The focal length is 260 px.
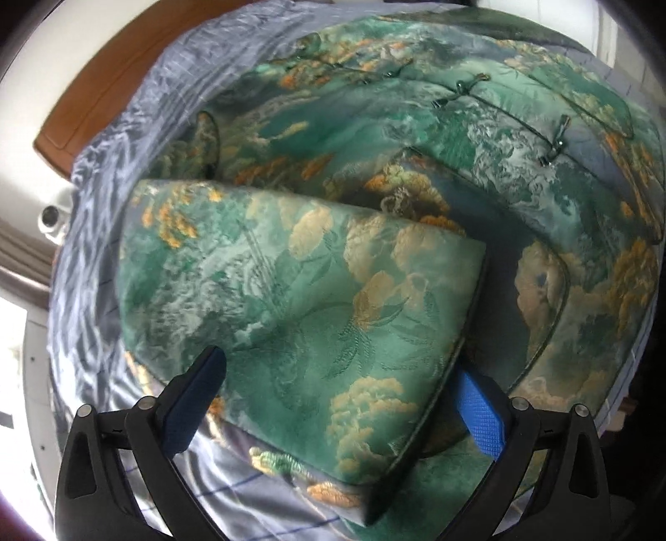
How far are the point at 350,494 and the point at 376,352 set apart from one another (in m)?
0.06

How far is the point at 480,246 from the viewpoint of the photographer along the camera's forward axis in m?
0.10

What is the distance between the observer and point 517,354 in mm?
95

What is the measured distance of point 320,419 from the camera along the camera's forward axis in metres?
0.09

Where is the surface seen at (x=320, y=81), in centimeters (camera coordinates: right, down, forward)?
(-1.2, -24.5, 25.7)

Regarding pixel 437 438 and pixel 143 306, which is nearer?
pixel 437 438

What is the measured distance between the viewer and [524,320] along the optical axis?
0.321 feet

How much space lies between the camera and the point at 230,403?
0.354 feet

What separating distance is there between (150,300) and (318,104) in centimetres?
23.7

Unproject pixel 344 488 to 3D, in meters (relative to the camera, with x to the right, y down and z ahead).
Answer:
(0.006, 0.081, 0.075)

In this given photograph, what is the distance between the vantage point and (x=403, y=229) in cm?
11.3

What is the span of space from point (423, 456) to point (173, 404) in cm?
10.7

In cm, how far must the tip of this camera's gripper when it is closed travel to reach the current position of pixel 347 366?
3.3

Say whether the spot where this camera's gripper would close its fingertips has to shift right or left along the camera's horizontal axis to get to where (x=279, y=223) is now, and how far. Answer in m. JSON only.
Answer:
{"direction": "left", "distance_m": 0.028}

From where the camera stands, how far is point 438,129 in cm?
15.0

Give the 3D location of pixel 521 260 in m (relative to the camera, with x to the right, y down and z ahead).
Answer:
(0.098, -0.009, 0.107)

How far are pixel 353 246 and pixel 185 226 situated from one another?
0.13 metres

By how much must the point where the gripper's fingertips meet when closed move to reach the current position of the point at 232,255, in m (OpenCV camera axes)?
(-0.056, -0.047, 0.011)

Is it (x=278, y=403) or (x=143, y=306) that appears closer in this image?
(x=278, y=403)

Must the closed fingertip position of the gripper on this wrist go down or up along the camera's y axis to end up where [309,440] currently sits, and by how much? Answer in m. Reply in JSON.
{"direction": "down", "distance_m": 0.031}

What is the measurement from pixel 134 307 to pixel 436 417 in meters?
0.20

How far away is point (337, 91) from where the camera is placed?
8.86 inches

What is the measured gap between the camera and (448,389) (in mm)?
100

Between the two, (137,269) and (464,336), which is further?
(137,269)

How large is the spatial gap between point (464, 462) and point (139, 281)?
235 mm
